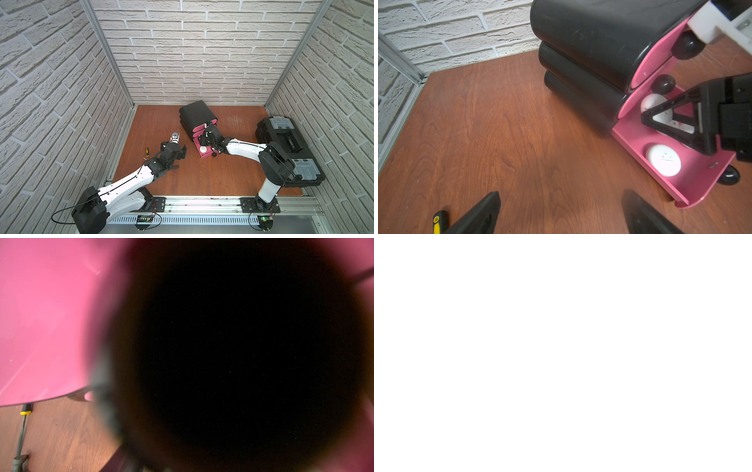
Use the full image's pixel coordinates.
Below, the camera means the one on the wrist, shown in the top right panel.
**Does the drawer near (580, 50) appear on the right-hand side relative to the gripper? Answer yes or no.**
yes

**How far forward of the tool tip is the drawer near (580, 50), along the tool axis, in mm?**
124 mm

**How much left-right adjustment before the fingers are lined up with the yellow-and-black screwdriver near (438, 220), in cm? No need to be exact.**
left 19 cm

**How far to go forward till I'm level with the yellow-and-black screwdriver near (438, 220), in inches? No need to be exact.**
2 in

